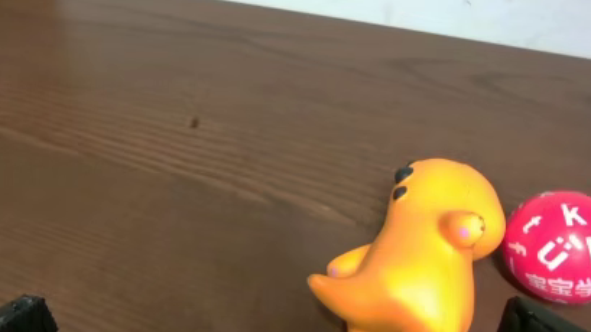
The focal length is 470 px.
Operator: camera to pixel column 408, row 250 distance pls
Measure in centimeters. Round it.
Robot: It's roughly 23 centimeters from the lens.
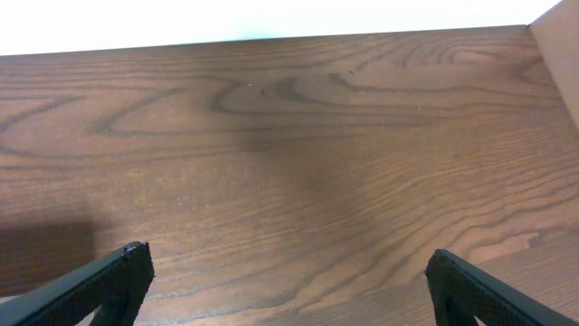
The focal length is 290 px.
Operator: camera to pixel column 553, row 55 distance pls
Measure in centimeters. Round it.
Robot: It's roughly 49 centimeters from the lens.
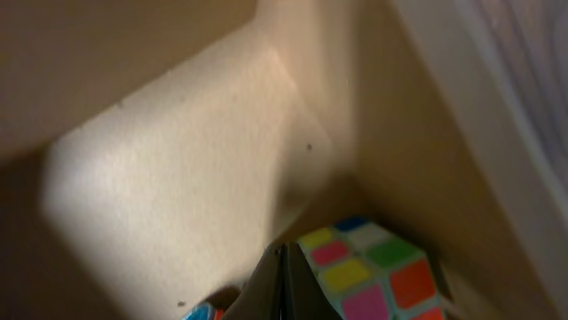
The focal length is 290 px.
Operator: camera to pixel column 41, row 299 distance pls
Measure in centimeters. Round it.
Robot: It's roughly 13 centimeters from the lens.
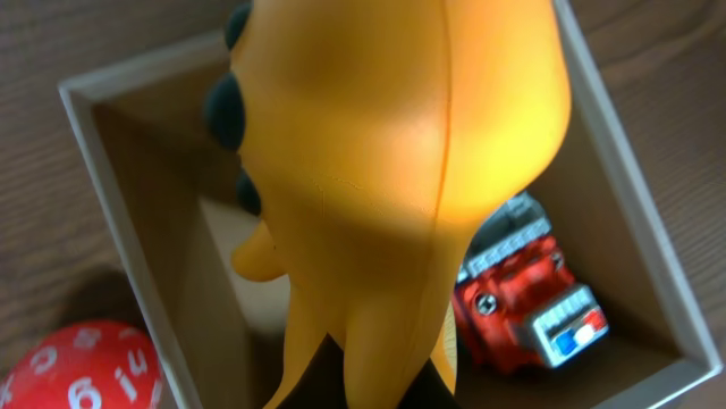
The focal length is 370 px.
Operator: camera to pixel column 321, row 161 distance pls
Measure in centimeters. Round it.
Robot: It's roughly 6 centimeters from the lens.
